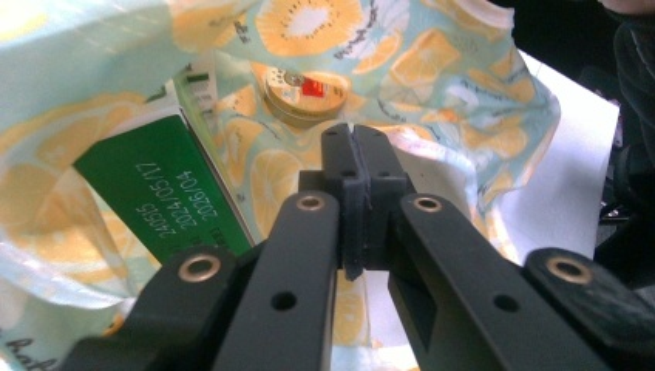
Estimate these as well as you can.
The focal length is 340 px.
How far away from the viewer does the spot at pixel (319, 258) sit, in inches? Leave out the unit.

2.4

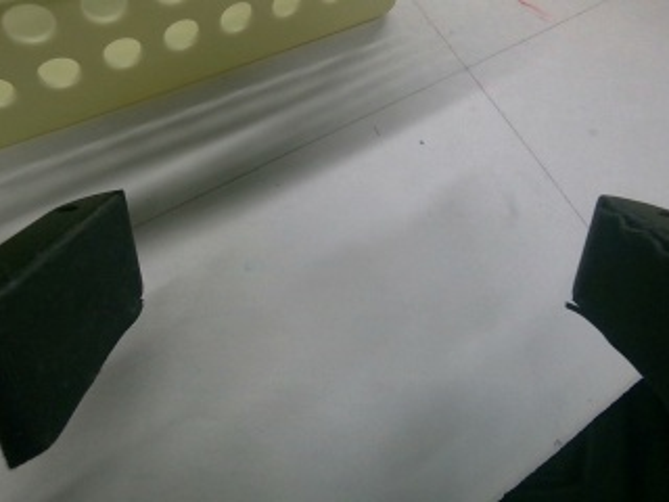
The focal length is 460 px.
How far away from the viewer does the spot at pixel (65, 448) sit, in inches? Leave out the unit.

4.0

